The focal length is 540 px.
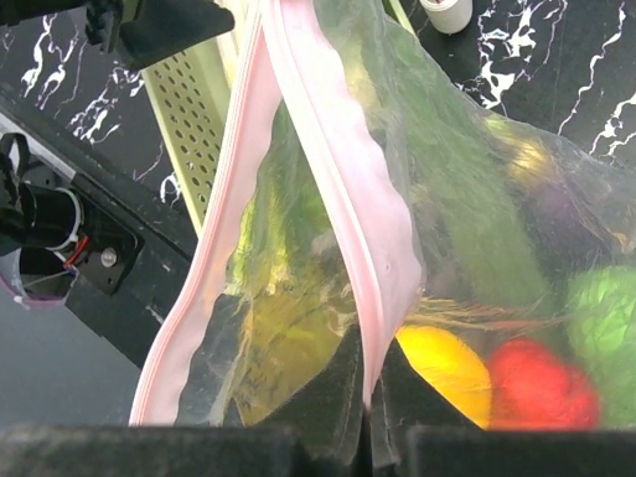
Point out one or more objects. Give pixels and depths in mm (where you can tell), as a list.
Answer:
- zipper (345, 197): 99 mm
- yellow round fruit (445, 371)

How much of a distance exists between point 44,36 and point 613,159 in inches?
24.40

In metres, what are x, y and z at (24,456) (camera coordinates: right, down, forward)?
(-0.018, 0.014, 0.035)

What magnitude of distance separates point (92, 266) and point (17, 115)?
22.3cm

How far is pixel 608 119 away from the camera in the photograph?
1.207 feet

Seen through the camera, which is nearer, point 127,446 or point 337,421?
point 127,446

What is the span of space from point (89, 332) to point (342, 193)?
54.7 centimetres

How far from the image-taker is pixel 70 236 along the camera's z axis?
566 millimetres

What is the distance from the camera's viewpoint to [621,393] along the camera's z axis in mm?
336

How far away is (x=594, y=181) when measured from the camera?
14.31 inches

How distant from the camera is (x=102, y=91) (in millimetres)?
604

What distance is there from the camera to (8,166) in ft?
1.67

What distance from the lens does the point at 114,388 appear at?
1.827 ft

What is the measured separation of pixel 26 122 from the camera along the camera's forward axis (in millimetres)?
657

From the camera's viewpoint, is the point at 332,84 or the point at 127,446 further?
the point at 332,84

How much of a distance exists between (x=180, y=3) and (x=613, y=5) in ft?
1.00

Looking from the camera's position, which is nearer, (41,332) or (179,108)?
(179,108)

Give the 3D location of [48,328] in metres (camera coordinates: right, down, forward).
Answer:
(-0.288, 0.099, 0.608)
